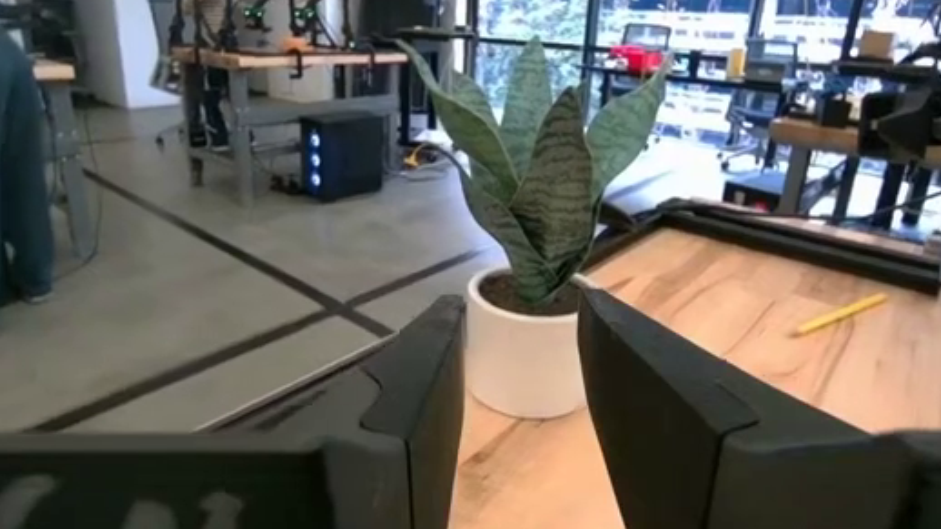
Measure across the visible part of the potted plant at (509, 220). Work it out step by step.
Physical size ≈ 25.7 cm
Endpoints: (482, 402), (536, 40)
Size in pixels = sqrt((536 - 482)^2 + (402 - 40)^2) = 366 px
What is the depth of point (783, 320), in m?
0.556
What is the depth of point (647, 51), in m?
4.420
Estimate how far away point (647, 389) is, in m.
0.074
